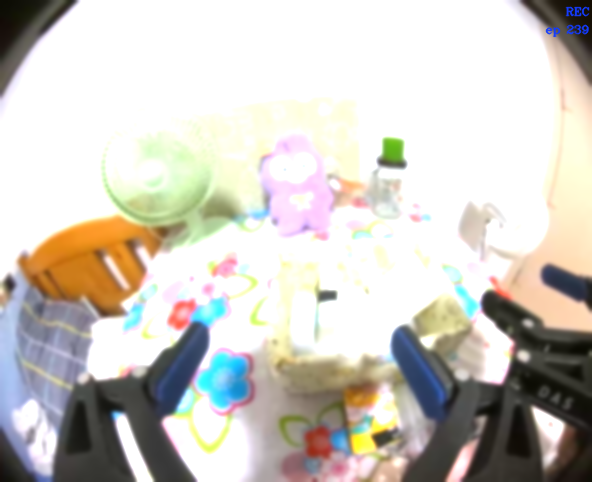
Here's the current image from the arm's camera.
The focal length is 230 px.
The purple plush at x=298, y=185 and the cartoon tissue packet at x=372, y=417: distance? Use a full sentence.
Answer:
A straight line from the purple plush at x=298, y=185 to the cartoon tissue packet at x=372, y=417 would be 40.7 cm long.
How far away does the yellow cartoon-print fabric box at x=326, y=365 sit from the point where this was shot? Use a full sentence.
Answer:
Relative to the camera, the yellow cartoon-print fabric box at x=326, y=365 sits at a depth of 16.4 cm.
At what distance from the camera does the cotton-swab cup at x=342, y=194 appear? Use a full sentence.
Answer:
Judging by eye, the cotton-swab cup at x=342, y=194 is 50.3 cm from the camera.
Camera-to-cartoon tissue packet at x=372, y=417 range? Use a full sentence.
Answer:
The cartoon tissue packet at x=372, y=417 appears at a camera distance of 17.7 cm.
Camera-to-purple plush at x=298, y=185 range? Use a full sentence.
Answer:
Judging by eye, the purple plush at x=298, y=185 is 43.9 cm from the camera.
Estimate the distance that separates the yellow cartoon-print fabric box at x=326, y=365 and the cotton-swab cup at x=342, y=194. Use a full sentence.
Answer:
Measured point to point, the yellow cartoon-print fabric box at x=326, y=365 and the cotton-swab cup at x=342, y=194 are 41.7 cm apart.
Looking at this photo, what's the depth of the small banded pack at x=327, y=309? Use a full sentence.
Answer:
In camera coordinates, the small banded pack at x=327, y=309 has a depth of 24.9 cm.
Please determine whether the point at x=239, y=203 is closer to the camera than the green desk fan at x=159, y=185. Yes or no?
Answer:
No
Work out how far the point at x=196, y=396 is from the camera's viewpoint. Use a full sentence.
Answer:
The point at x=196, y=396 appears at a camera distance of 22.7 cm.
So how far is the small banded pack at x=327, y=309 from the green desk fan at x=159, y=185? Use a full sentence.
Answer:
The distance from the small banded pack at x=327, y=309 to the green desk fan at x=159, y=185 is 29.5 cm.
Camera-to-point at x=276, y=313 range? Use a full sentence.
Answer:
The camera is separated from the point at x=276, y=313 by 20.9 cm.
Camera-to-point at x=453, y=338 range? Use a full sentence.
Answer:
The photo places the point at x=453, y=338 at a depth of 16.2 cm.
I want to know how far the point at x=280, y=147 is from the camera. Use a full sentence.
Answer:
The depth of the point at x=280, y=147 is 45.3 cm.
